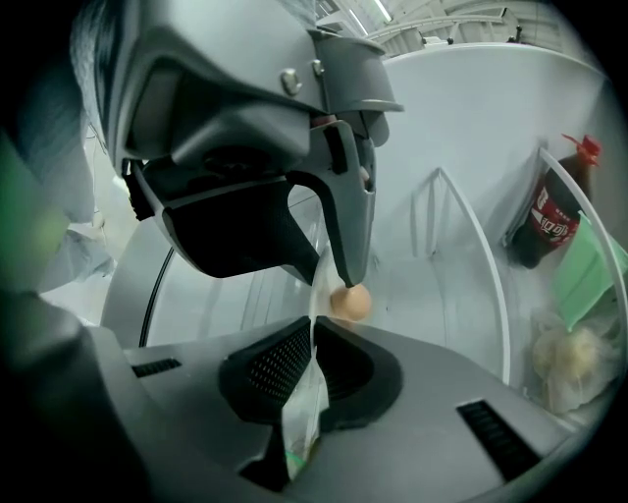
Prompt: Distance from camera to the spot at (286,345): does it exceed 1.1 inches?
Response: yes

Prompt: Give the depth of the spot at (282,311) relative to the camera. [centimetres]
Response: 16.4 centimetres

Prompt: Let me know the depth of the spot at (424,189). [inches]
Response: 7.6 inches

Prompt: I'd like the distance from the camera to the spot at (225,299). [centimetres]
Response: 20.2 centimetres

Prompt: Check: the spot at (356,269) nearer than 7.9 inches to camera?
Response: yes

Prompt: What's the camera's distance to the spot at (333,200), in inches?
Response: 3.2 inches

